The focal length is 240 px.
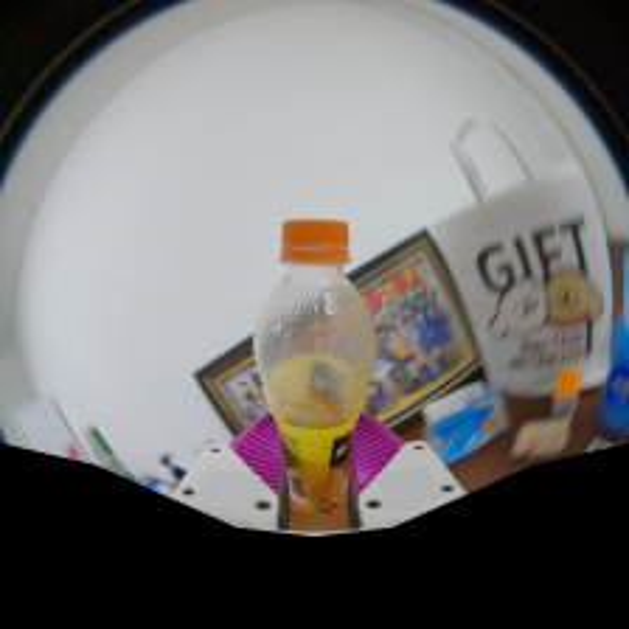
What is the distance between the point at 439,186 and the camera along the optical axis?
1.653 ft

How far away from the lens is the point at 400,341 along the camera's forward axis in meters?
0.485

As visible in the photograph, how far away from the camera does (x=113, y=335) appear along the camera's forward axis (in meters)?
0.583

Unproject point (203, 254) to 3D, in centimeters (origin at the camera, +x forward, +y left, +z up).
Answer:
(54.5, 27.6, 14.5)

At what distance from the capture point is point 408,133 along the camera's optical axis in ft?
1.598

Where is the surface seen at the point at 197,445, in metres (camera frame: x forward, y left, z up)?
(0.609, 0.363, -0.406)

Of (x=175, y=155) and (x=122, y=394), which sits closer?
(x=175, y=155)

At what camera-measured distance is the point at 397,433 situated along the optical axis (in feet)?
1.553

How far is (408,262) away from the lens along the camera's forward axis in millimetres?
484

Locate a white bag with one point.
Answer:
[534,282]

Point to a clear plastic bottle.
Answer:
(315, 338)

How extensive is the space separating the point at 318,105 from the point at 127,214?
651 millimetres

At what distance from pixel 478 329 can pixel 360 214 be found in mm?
353

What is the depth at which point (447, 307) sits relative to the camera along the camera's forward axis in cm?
47.7

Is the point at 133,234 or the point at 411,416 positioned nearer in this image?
the point at 411,416

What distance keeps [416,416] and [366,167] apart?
58.9cm

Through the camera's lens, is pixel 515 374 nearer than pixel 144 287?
Yes

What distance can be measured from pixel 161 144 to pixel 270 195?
466 mm

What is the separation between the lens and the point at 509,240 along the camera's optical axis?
249 millimetres
